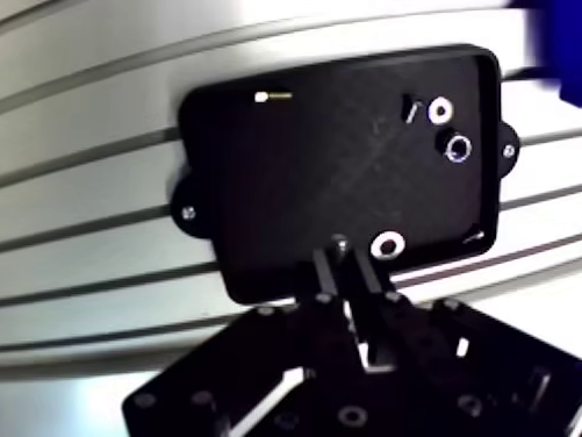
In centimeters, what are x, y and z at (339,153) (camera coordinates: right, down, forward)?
(3.1, -4.0, 27.8)

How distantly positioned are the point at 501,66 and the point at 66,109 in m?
0.28

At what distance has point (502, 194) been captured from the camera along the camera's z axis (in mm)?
311

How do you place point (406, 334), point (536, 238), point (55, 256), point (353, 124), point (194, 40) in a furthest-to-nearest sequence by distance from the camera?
point (536, 238), point (55, 256), point (353, 124), point (194, 40), point (406, 334)

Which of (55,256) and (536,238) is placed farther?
(536,238)

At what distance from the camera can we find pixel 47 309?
0.31m

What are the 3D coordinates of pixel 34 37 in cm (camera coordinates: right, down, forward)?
(-15.4, -11.1, 22.1)

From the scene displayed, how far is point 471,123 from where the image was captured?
277mm

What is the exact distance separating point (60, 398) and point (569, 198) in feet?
1.57

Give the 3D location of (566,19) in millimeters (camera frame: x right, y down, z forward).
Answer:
(184, -131, 232)

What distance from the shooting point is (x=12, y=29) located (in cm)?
21.7

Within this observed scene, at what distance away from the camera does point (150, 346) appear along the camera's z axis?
342mm

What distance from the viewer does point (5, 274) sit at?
0.967 ft

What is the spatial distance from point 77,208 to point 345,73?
19.6 cm

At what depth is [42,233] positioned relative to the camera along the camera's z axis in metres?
0.29

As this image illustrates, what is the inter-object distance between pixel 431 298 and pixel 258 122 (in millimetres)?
202

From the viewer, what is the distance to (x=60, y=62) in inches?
9.13

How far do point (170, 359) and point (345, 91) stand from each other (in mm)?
245

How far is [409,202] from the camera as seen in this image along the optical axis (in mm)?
299

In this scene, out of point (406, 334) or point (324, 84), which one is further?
point (324, 84)

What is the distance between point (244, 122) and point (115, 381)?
243mm

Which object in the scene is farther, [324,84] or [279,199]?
[279,199]

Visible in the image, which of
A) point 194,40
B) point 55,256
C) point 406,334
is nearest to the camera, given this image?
point 406,334
